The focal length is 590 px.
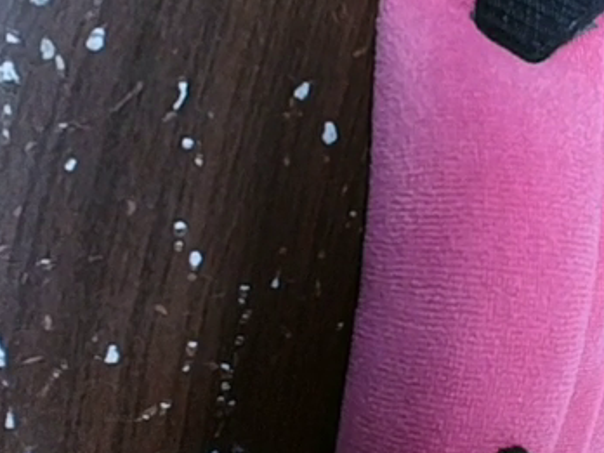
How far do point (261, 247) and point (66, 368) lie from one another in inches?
1.69

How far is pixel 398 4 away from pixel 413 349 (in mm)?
65

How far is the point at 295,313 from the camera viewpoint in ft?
0.378

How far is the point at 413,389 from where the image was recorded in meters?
0.096

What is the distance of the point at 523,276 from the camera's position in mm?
95

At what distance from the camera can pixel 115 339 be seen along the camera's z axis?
10.1cm

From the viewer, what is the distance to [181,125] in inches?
4.08

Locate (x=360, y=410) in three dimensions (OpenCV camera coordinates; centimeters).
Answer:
(1.0, 3.3, 10.2)

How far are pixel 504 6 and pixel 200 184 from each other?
6.5 centimetres

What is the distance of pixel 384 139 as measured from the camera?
0.106 meters

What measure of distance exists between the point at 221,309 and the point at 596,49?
0.089m

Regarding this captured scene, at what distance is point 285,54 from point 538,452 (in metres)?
0.088

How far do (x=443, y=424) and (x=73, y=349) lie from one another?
65mm

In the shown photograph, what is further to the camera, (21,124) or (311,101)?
(311,101)

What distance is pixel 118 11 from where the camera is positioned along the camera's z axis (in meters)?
0.097

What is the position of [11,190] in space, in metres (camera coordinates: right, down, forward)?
(-0.050, -0.005, 0.093)

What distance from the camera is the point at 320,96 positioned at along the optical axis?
0.374 feet

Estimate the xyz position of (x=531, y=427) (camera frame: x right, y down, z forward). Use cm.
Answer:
(3.9, 3.6, 9.3)

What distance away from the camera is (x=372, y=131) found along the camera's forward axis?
0.111 metres
